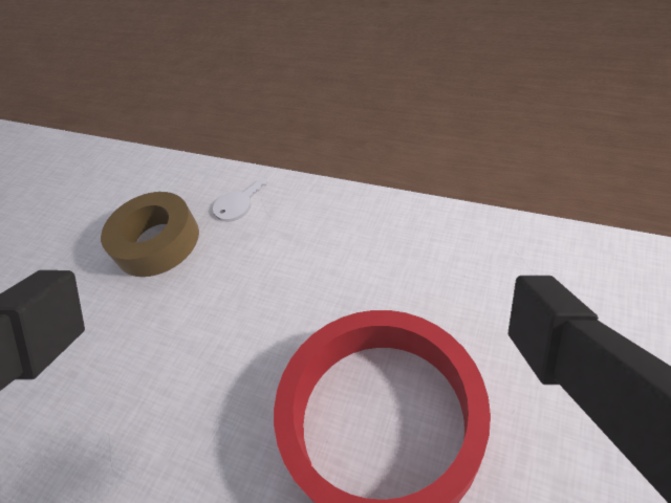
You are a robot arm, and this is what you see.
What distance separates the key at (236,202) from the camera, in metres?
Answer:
0.33
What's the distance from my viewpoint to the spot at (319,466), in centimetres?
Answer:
21
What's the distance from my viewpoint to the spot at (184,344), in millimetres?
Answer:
265
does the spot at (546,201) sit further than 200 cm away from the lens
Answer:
Nope
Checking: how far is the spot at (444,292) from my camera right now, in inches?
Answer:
10
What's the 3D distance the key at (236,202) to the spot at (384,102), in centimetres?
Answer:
130
